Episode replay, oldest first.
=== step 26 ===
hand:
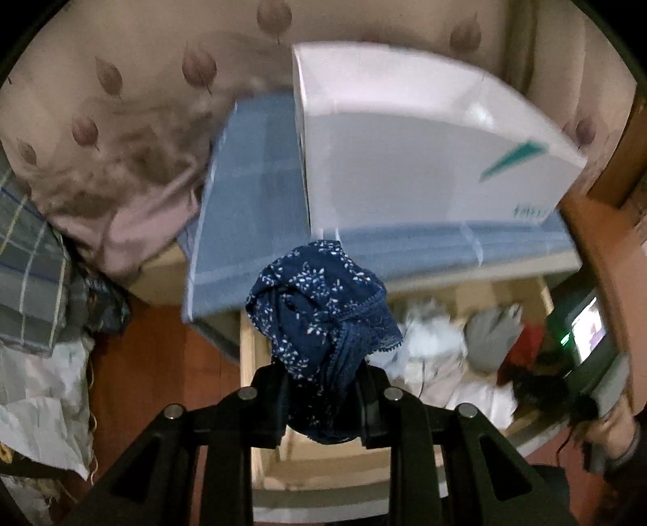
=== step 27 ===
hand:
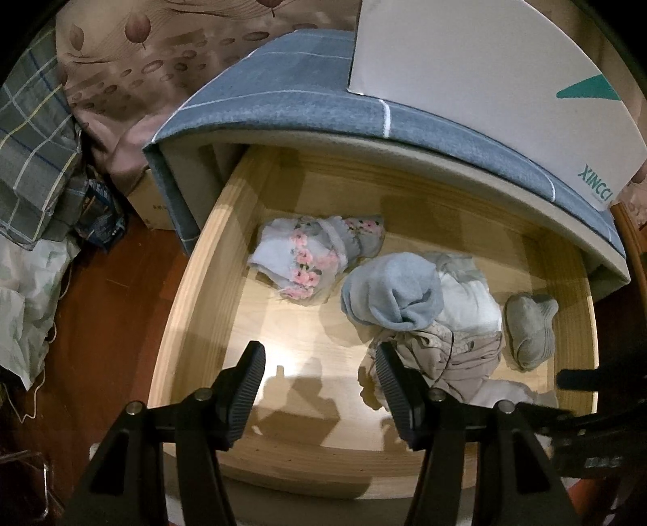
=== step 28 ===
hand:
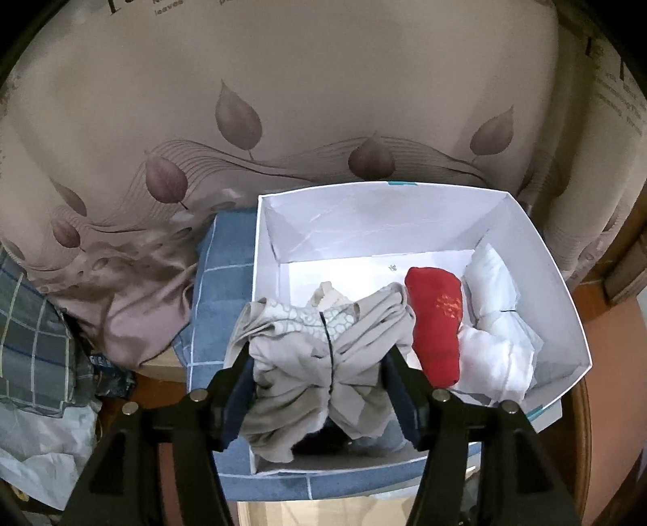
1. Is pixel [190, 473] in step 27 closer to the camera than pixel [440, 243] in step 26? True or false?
True.
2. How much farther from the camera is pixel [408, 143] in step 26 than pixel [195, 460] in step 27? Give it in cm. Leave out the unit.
9.8
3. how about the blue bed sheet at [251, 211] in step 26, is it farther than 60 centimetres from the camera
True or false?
False.
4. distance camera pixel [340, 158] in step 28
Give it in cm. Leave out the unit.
27.3
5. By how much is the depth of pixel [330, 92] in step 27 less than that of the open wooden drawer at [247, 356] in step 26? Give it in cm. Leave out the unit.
12.4
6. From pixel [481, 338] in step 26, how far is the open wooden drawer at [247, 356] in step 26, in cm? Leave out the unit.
30.7
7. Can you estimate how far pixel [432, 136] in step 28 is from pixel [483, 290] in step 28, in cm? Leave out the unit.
18.9
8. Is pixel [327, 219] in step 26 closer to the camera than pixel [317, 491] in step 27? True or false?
False.
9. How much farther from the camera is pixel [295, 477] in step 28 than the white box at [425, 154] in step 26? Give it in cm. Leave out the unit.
3.2
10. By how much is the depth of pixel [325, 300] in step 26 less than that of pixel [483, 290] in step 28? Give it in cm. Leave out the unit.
15.8
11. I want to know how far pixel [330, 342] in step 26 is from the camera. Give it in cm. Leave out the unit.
8.8
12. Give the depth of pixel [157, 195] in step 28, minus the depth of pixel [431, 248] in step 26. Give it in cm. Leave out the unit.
9.1
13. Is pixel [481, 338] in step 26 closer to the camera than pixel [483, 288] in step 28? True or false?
False.
